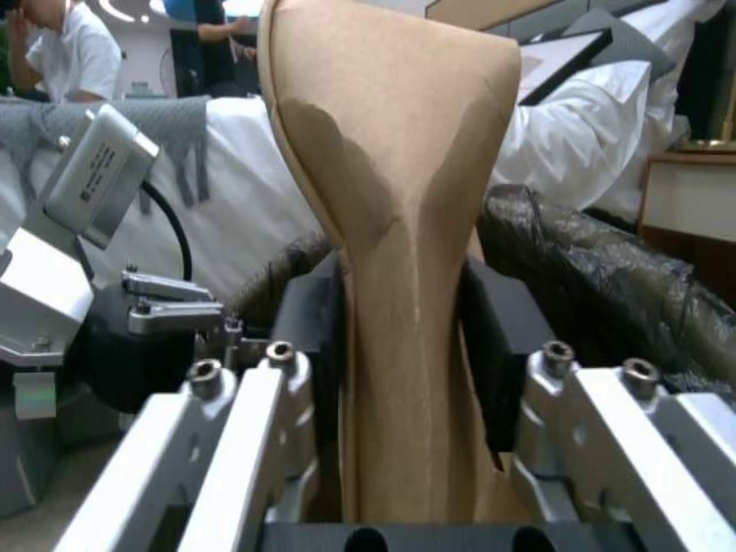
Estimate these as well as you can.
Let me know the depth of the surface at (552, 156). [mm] 907 millimeters
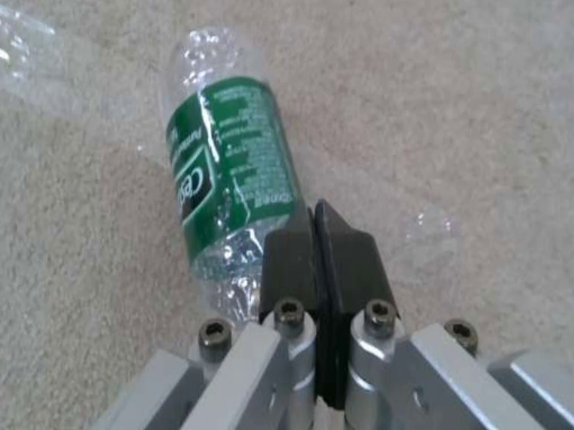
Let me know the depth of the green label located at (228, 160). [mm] 165 millimeters
